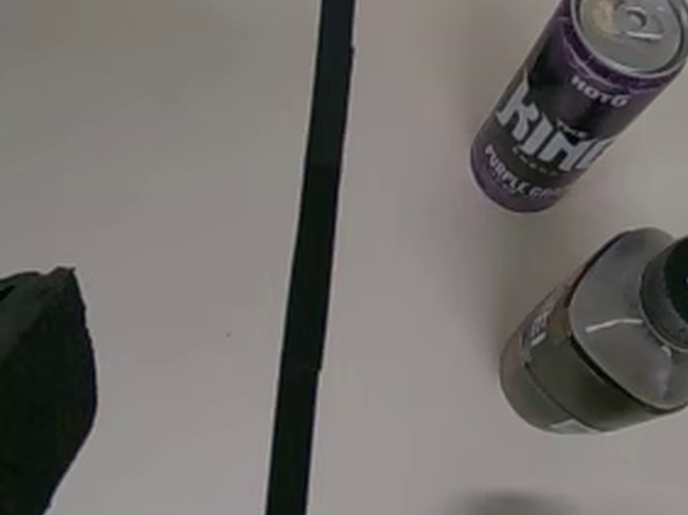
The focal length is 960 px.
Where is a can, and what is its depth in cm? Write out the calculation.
Position in the image: (584, 84)
Edges: (532, 46), (621, 130)
Apparent span = √((621 − 532)² + (130 − 46)²) = 122 px
True span ≈ 5.3 cm
Depth = focal length × true span / apparent span = 960 × 5.3 / 122 = 41.7 cm
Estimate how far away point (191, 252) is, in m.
0.46
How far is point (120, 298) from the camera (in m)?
0.45
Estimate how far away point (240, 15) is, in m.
0.51
